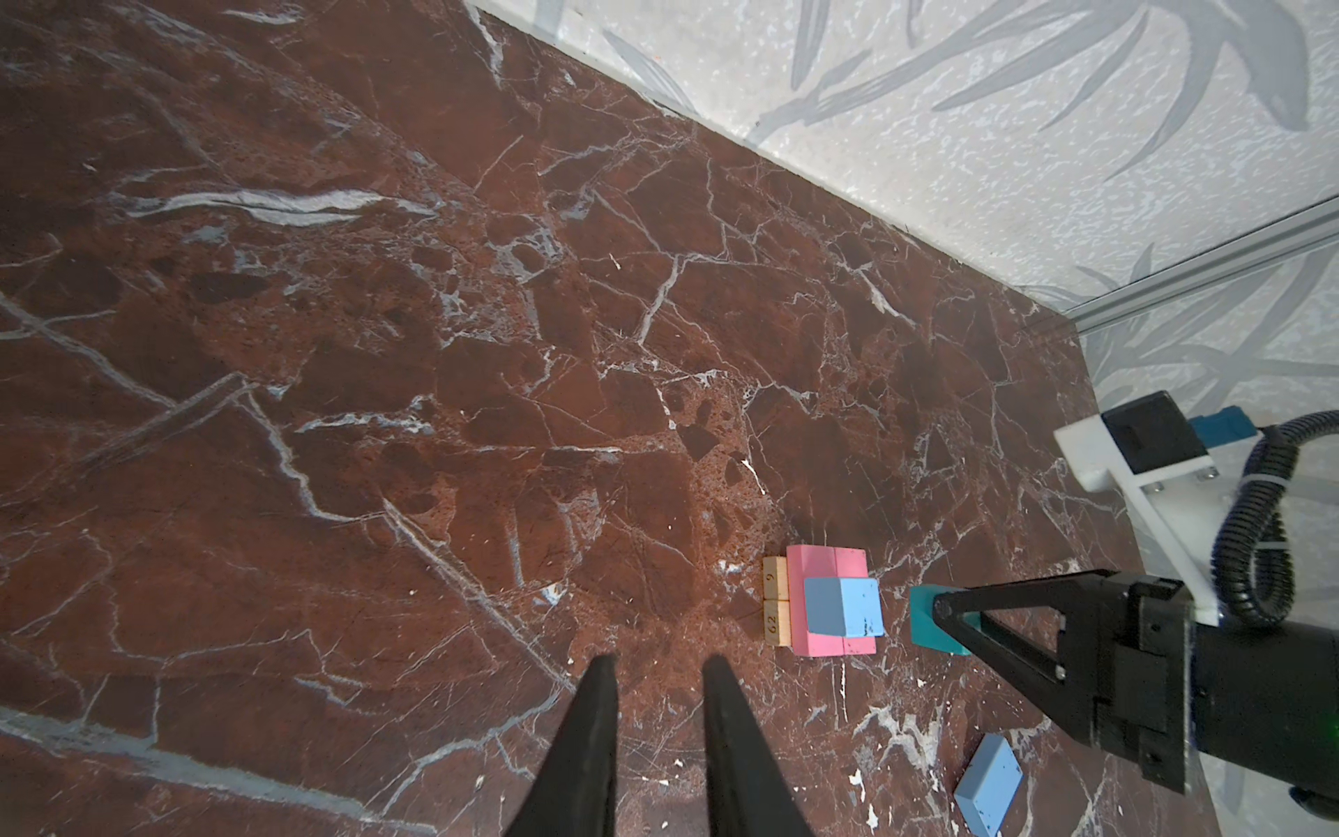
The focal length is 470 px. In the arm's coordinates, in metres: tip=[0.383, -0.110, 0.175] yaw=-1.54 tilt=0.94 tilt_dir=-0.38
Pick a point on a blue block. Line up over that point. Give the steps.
Blue block: pixel (992, 777)
Spot straight below the gripper: (501, 644)
Gap right in the picture ~ 0.351 m
Gap up in the picture ~ -0.094 m
Picture right, in the arm's axes = (cos(yaw), sin(yaw)) = (cos(-1.54), sin(-1.54)) = (0.031, -1.000)
Picture up, in the arm's axes = (-sin(yaw), cos(yaw)) = (1.000, 0.031)
Move = gap right * picture right + gap up * picture up = 0.351 * (0.031, -1.000) + (-0.094) * (1.000, 0.031) = (-0.083, -0.354) m
New position = tip + move = (0.383, -0.110) + (-0.083, -0.354) = (0.300, -0.464) m
Distance to move = sqrt((-0.083)**2 + (-0.354)**2) = 0.364 m
Lined up to begin with (within 0.02 m)? 0.364 >= 0.02, so no
